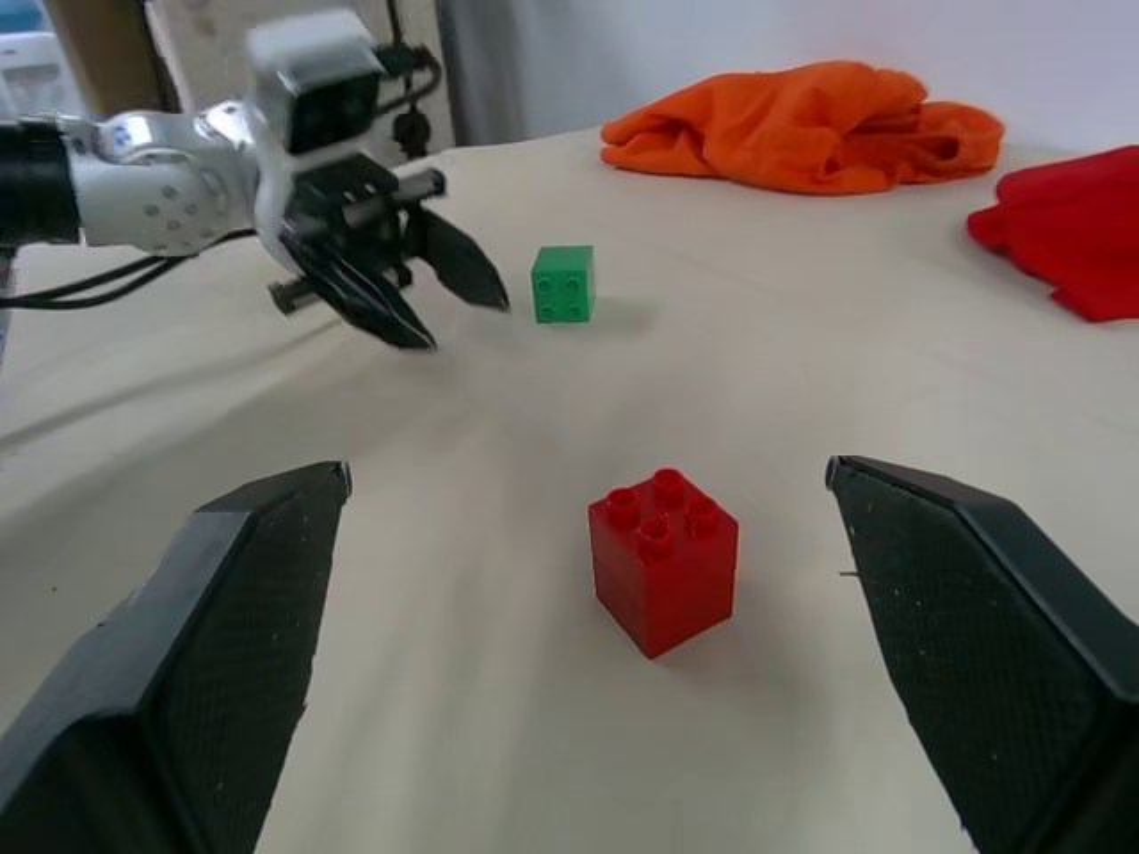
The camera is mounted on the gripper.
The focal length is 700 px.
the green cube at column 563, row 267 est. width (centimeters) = 3.3
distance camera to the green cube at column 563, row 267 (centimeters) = 38.2
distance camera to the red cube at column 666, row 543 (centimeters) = 18.7
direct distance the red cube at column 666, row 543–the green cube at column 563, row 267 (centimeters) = 22.9
